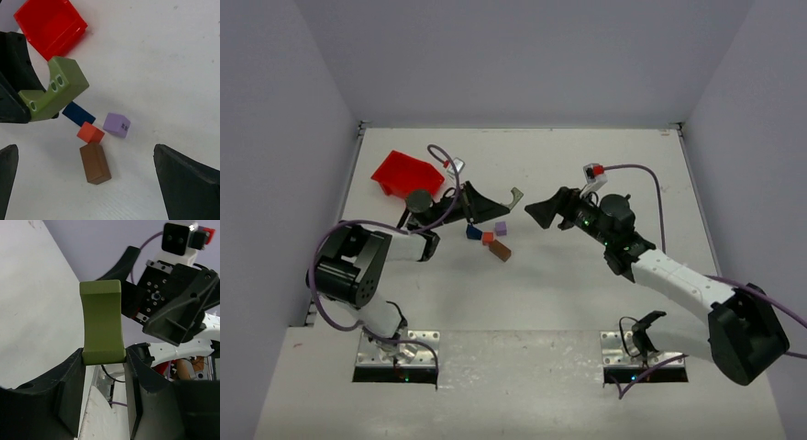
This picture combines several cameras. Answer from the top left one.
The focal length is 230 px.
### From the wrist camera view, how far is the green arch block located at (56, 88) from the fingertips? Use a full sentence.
The separation between the fingertips and the green arch block located at (56, 88) measures 5.4 centimetres.

